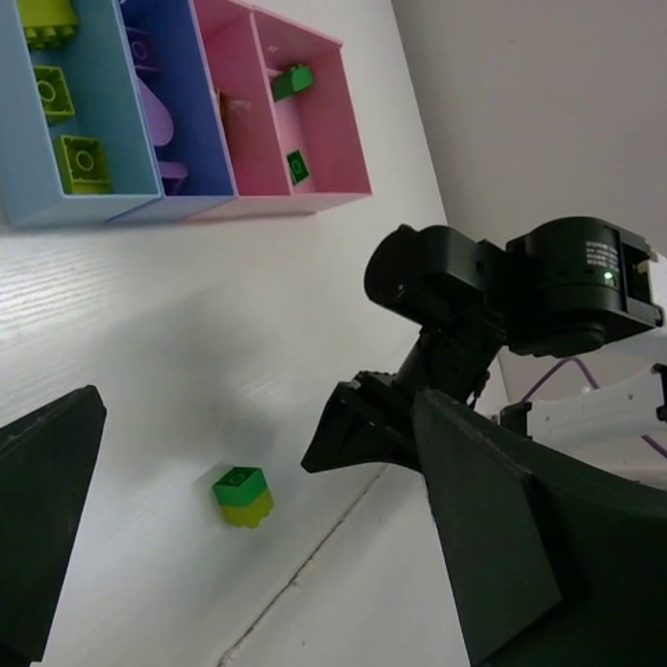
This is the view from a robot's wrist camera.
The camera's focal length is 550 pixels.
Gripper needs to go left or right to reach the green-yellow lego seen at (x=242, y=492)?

left

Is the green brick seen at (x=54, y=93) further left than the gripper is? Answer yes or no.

yes

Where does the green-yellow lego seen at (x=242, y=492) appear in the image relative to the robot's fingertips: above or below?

below

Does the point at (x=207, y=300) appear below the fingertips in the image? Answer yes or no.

no

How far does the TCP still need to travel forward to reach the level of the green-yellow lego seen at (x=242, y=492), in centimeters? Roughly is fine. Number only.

11

